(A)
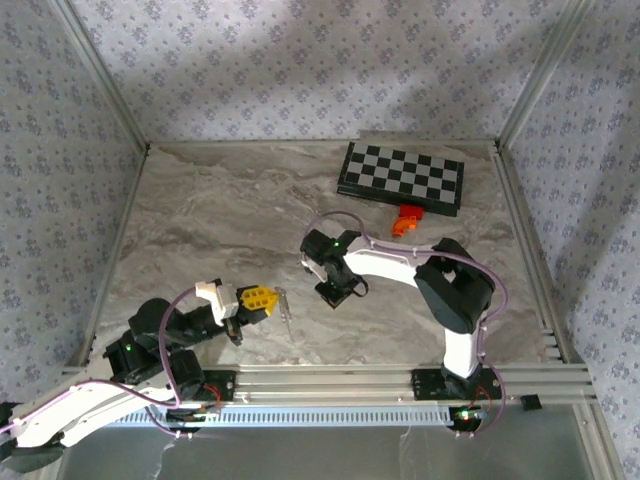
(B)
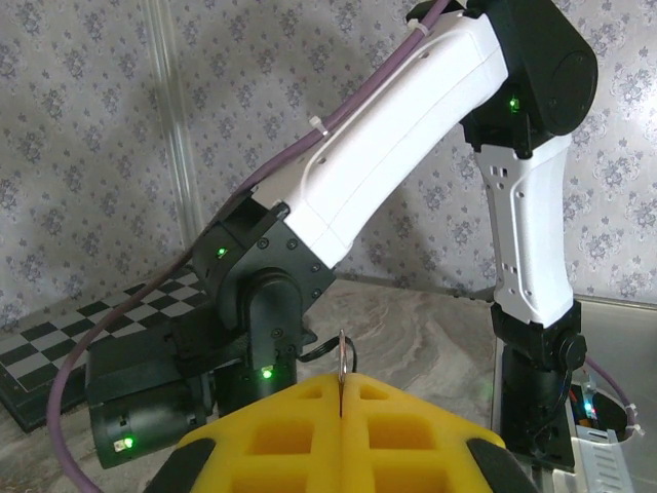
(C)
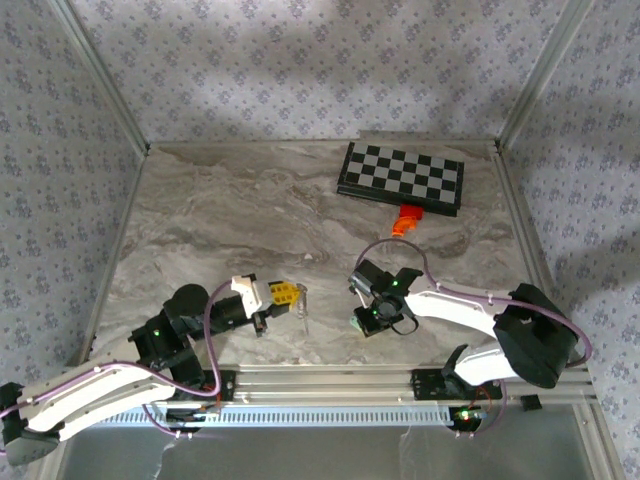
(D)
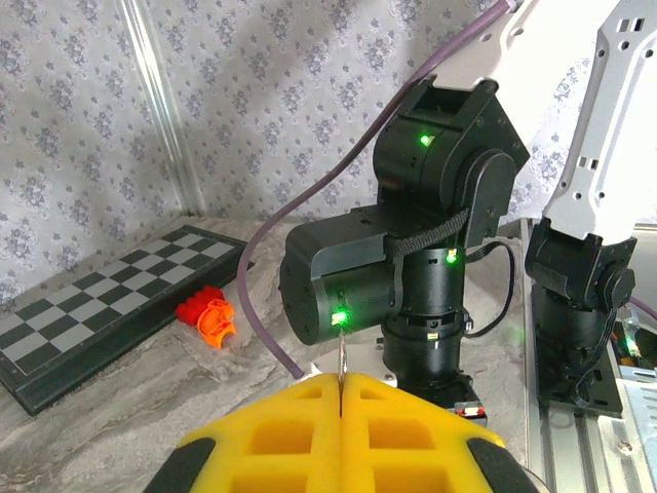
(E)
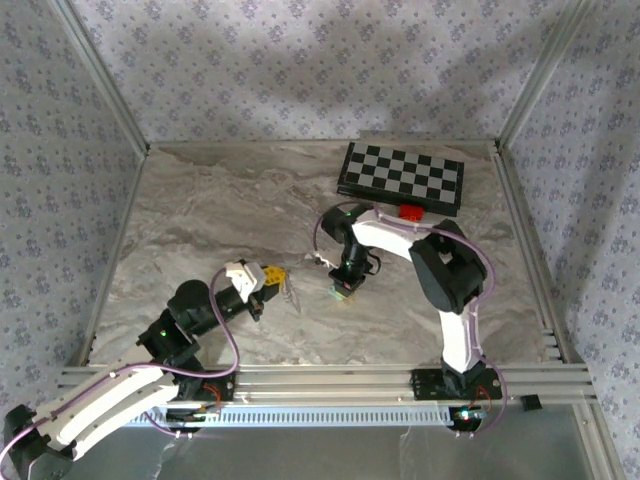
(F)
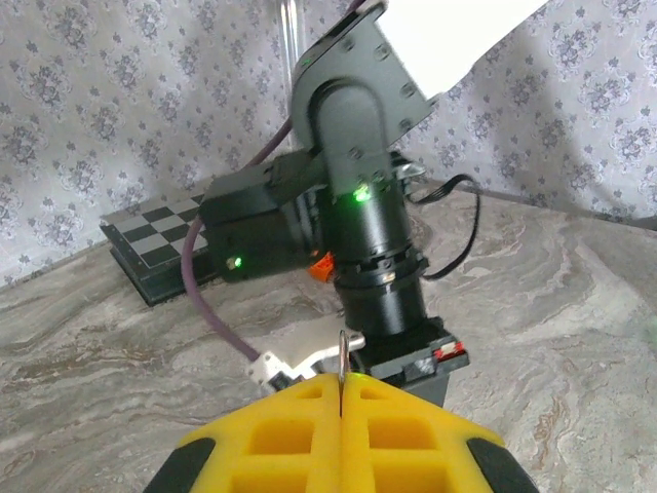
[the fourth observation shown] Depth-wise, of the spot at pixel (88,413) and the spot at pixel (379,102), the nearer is the spot at pixel (88,413).
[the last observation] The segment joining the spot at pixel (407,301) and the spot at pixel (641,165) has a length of 22.8 inches.
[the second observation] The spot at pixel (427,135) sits 10.3 inches from the camera.
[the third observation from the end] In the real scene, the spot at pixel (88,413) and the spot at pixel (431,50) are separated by 27.3 inches, point to point.
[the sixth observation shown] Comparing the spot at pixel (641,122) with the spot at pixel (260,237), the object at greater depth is the spot at pixel (641,122).
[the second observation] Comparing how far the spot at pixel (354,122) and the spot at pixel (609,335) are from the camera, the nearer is the spot at pixel (354,122).
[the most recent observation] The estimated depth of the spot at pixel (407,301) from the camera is 10.0 inches.
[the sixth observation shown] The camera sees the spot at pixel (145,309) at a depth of 18.8 inches.
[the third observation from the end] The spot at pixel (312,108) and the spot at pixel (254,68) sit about 5.4 inches from each other.
